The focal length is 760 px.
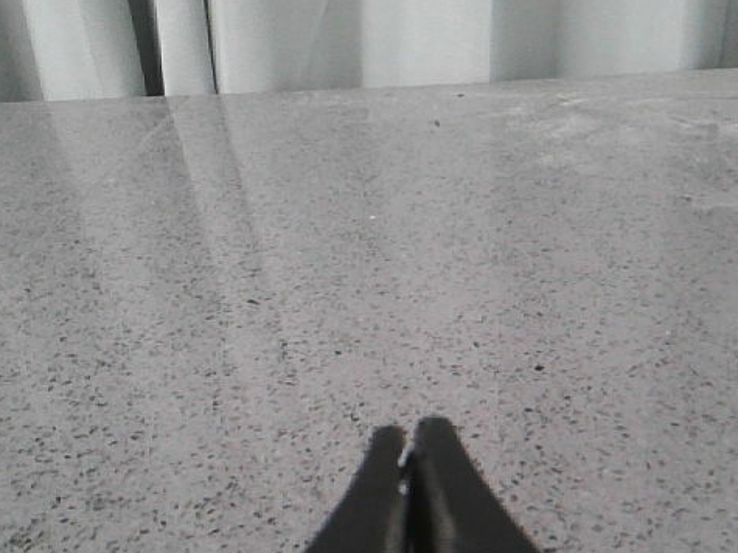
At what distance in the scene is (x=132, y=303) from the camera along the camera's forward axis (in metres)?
0.34

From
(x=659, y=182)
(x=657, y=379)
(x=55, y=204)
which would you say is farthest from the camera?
(x=55, y=204)

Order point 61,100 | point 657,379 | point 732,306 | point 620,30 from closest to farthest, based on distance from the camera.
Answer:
point 657,379
point 732,306
point 620,30
point 61,100

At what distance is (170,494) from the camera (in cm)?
22.9

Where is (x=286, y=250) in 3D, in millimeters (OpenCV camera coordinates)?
(-40, -12, 373)

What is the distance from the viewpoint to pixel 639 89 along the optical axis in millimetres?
586

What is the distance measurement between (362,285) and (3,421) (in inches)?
5.72

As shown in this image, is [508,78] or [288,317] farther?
[508,78]

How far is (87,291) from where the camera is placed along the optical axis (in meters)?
0.35

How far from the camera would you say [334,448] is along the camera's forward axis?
9.51 inches

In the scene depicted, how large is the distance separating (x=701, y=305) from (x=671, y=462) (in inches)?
3.83

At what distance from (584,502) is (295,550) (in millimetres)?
80

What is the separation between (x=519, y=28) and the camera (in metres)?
0.63

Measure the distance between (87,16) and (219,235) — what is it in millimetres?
330

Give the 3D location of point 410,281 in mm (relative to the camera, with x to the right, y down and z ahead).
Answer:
(18, 2, 334)

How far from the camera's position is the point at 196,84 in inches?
25.60

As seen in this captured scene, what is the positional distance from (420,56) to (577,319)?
1.313 ft

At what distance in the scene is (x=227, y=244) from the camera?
383mm

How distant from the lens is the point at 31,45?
65.7 centimetres

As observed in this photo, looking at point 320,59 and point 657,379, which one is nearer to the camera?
point 657,379

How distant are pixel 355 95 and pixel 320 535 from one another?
0.57 m

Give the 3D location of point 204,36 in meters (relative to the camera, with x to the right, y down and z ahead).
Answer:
(-0.134, -0.196, 0.634)

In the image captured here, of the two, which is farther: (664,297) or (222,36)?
(222,36)
